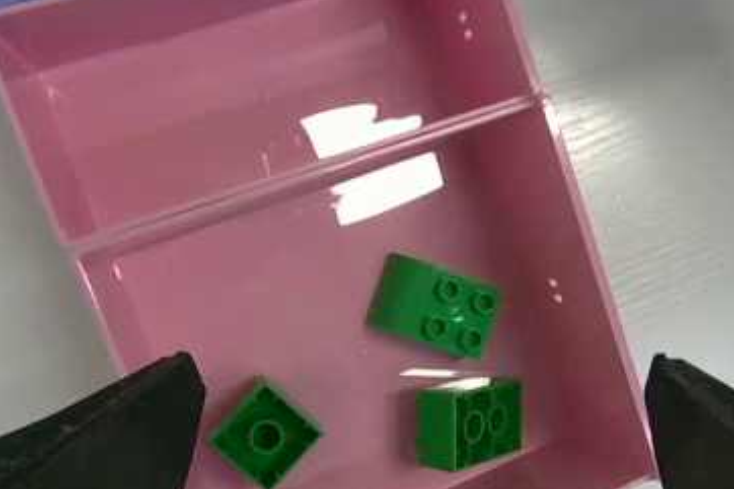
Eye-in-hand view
Reading the picture like a line of English text, which of the green brick at (428, 305) or the lego at (266, 439) would you reach last? -> The green brick.
If the lego at (266, 439) is tapped gently on its left side as the camera sees it, so it shifts a bit, are the green brick at (428, 305) and the lego at (266, 439) further apart or closer together afterwards? -> Closer together.
With scissors working up from the picture's bottom, which of the lego at (266, 439) or the green brick at (428, 305) do they reach first? -> The lego.
